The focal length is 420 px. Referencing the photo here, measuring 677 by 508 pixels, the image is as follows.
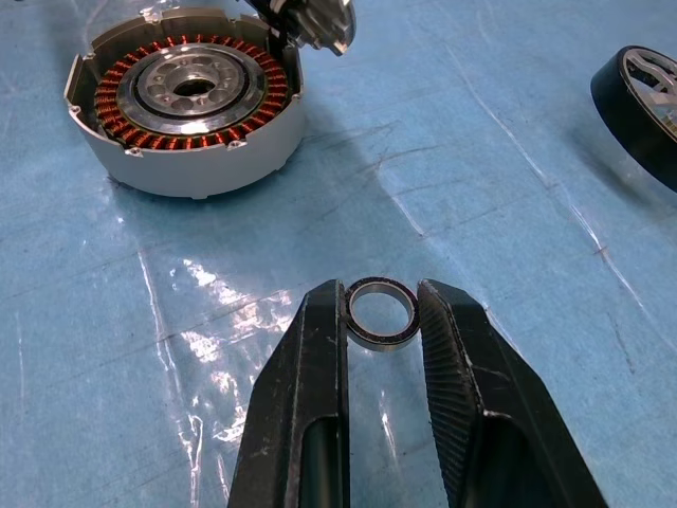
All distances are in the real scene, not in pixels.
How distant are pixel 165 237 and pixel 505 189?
0.144 meters

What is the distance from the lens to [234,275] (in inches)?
6.02

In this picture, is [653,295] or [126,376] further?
[653,295]

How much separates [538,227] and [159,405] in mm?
159

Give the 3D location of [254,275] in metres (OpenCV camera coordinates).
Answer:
(-0.029, 0.007, 0.154)

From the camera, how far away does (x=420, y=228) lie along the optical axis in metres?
0.170

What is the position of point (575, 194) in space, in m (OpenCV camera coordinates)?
(0.109, -0.028, 0.186)

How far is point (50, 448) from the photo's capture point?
0.120 meters

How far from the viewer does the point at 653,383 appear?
142 mm

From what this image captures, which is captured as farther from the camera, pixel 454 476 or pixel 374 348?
pixel 374 348

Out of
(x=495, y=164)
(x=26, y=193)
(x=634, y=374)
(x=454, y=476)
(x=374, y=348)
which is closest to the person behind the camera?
(x=454, y=476)

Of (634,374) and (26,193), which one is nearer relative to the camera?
(634,374)

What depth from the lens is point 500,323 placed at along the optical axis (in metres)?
0.150

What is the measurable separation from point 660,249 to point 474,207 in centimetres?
7.9

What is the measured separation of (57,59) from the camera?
212 millimetres

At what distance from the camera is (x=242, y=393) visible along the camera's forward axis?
0.132m

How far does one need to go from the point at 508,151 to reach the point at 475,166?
0.070 ft

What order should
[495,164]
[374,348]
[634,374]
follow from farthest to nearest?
1. [495,164]
2. [634,374]
3. [374,348]

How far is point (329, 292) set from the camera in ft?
0.299

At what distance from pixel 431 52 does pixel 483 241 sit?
0.130 metres

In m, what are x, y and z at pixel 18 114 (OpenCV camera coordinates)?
(-0.144, -0.065, 0.190)

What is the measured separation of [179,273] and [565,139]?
7.52 inches

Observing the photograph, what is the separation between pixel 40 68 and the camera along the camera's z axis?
8.19 inches
